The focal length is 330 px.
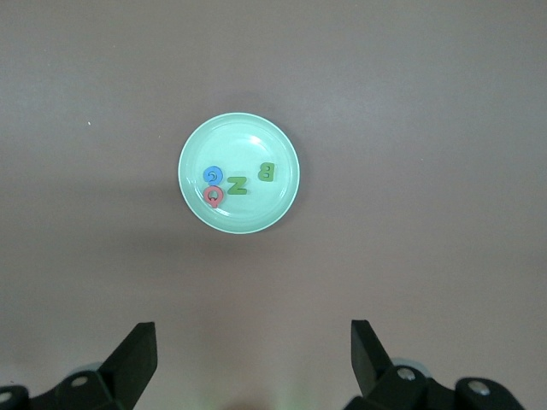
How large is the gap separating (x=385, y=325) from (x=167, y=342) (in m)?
0.411

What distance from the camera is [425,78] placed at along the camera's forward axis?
1.739 feet

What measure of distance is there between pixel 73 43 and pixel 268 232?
44.3cm

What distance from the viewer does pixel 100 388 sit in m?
0.100

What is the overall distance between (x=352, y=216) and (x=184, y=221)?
0.964ft

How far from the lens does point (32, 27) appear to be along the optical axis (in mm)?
524

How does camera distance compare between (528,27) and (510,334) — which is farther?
(510,334)

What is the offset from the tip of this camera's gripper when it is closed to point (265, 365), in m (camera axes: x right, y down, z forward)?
(-0.009, 0.244, 0.466)

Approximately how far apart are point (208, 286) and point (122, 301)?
0.164 meters

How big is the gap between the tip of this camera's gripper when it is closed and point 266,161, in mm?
413

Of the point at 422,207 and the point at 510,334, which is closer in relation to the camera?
the point at 422,207

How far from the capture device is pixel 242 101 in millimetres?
541

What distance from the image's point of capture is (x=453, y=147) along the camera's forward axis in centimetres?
55.0

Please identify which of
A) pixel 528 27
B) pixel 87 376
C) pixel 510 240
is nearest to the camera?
pixel 87 376

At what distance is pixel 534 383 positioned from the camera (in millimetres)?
628

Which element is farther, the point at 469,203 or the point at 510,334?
the point at 510,334

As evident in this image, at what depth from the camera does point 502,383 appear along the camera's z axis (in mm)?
630

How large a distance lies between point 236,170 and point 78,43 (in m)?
0.324

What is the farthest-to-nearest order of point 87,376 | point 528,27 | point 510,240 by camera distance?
1. point 510,240
2. point 528,27
3. point 87,376

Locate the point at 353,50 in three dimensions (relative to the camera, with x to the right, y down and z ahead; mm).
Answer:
(124, -248, 525)

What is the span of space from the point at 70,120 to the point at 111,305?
336 millimetres

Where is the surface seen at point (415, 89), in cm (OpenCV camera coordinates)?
(22.8, -19.0, 53.3)

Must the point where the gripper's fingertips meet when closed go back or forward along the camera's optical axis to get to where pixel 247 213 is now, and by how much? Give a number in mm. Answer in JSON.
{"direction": "forward", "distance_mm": 406}

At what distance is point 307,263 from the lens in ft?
1.938

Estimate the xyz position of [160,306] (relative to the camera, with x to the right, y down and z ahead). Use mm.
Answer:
(-214, 185, 610)

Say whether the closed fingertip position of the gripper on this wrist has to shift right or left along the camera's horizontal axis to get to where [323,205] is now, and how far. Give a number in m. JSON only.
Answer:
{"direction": "right", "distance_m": 0.093}

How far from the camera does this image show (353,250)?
1.919 ft
